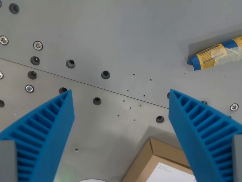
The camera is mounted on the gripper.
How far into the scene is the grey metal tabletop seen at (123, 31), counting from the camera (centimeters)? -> ~44.5 centimeters
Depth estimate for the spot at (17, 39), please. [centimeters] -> ~44.8 centimeters
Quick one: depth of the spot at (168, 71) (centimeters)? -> ~47.6 centimeters
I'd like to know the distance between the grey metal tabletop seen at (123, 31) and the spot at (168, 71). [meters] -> ~0.117 meters
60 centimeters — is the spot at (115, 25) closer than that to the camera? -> yep
